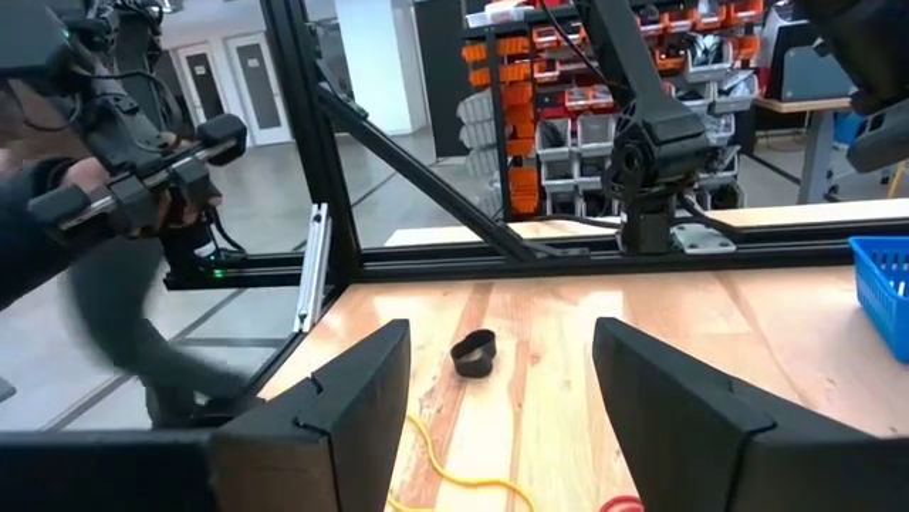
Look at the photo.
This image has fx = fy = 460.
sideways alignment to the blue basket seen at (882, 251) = right 0.345 m
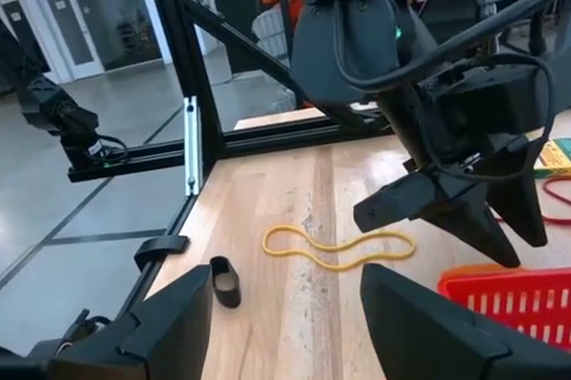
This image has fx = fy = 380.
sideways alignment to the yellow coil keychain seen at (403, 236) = right 0.135 m
